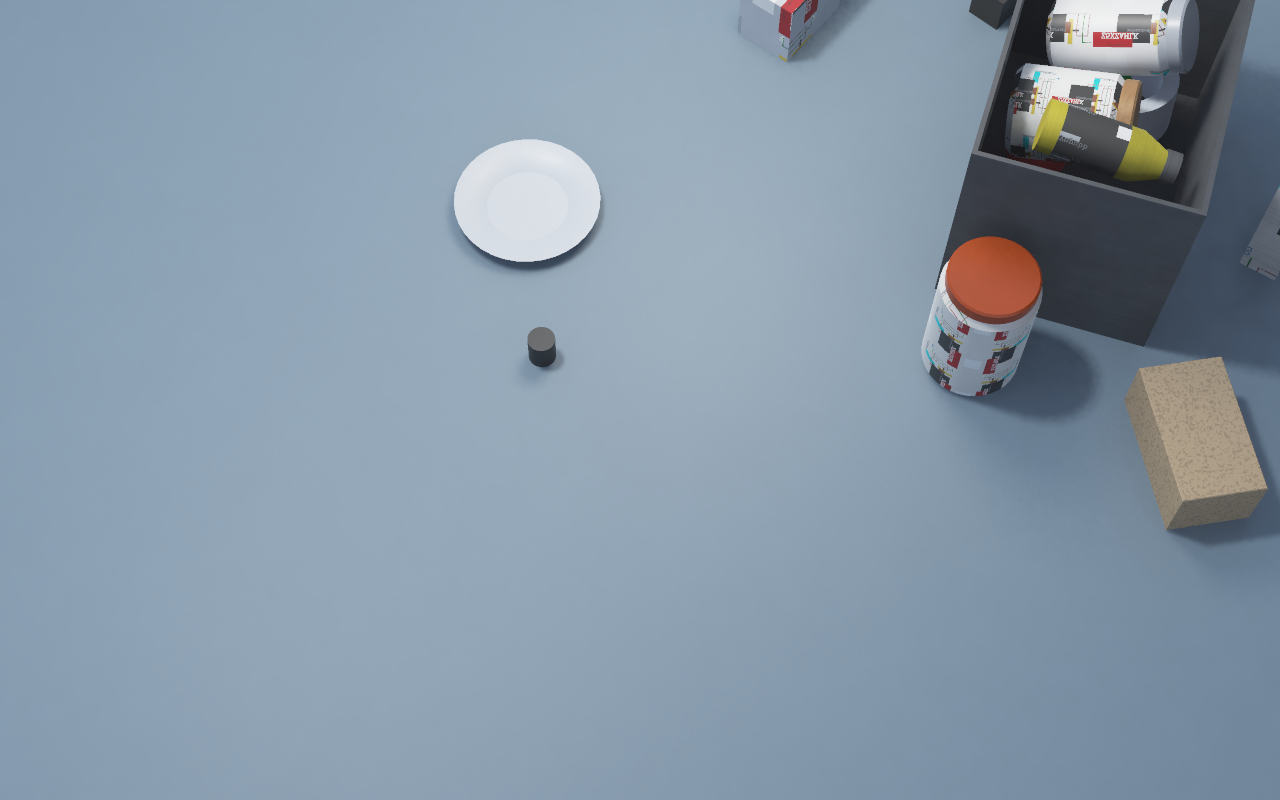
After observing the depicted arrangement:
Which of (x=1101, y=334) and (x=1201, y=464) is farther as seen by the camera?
(x=1101, y=334)

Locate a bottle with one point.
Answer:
(1104, 145)

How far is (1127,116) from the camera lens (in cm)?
171.7

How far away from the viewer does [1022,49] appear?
1.966 meters

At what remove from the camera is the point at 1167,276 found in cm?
171.0

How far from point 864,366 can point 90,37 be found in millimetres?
850

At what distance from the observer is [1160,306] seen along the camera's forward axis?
1752mm

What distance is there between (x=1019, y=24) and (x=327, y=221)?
707 mm

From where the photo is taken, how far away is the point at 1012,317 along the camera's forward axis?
1.669 m

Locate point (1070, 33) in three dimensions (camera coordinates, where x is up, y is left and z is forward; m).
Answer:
(0.332, -0.390, 1.772)

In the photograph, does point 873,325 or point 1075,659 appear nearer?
point 1075,659

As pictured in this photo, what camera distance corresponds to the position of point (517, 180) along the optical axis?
1.892 metres

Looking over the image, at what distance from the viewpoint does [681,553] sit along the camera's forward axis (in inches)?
67.48

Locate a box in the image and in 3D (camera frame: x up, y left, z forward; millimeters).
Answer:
[1194, 443], at (-38, -482, 1700)

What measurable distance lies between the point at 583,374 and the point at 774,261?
0.218 meters

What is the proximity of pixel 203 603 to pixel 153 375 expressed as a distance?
9.23 inches

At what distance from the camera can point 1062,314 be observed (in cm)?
181.2

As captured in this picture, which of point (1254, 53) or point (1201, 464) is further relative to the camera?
point (1254, 53)

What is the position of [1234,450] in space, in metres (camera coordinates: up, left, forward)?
(-0.044, -0.516, 1.698)
